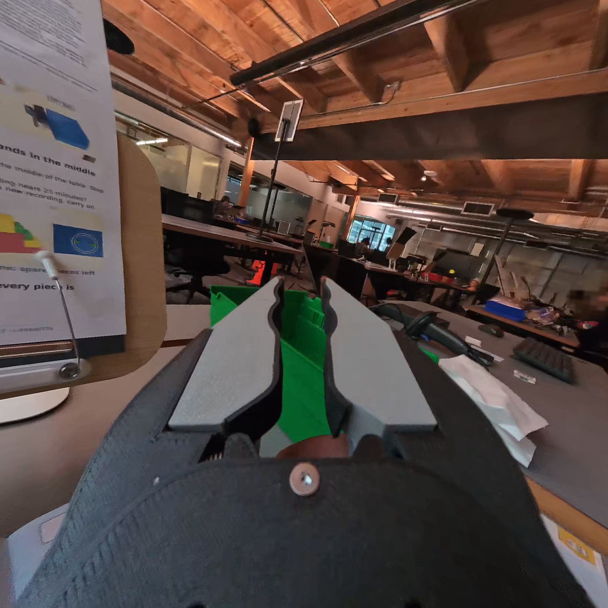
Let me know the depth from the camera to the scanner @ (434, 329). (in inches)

24.4 in

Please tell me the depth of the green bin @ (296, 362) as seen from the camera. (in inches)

10.0 in

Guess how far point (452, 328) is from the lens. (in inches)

38.8 in

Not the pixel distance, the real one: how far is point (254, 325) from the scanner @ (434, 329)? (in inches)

24.6 in

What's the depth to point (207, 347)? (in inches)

3.4 in

